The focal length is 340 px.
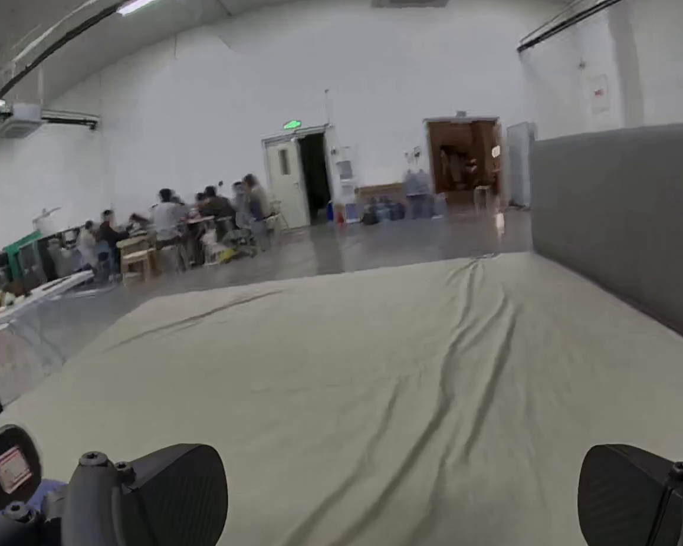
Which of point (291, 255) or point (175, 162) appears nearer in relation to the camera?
point (291, 255)

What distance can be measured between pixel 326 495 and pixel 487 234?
458.6 cm

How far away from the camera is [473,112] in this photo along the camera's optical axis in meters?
6.336

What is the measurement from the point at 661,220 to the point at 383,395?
76.6 centimetres

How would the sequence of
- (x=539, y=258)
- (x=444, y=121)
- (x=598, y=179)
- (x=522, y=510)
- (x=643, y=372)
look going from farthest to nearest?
1. (x=444, y=121)
2. (x=539, y=258)
3. (x=598, y=179)
4. (x=643, y=372)
5. (x=522, y=510)

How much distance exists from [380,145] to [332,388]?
6769 millimetres

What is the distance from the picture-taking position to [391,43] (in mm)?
6060

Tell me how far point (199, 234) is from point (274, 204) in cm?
220.8

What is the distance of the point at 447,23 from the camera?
5795 millimetres

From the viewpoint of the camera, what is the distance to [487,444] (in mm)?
423

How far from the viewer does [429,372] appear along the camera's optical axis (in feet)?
2.119

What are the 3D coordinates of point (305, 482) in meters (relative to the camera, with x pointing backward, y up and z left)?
(-0.430, -0.303, 0.064)

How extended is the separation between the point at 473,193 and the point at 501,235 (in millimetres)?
3793

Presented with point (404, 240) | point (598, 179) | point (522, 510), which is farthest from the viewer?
point (404, 240)

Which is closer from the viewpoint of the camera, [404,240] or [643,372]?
[643,372]

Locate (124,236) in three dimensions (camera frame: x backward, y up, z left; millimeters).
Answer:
(-5115, 647, 3791)

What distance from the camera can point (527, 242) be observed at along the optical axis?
3.682 metres

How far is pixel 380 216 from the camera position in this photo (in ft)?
21.121

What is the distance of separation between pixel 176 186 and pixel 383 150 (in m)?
4.807

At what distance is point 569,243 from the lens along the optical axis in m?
1.004

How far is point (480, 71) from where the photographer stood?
6.057m

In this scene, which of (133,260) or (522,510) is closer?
(522,510)

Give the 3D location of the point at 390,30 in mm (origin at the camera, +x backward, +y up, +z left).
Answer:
(-5972, 5214, -823)
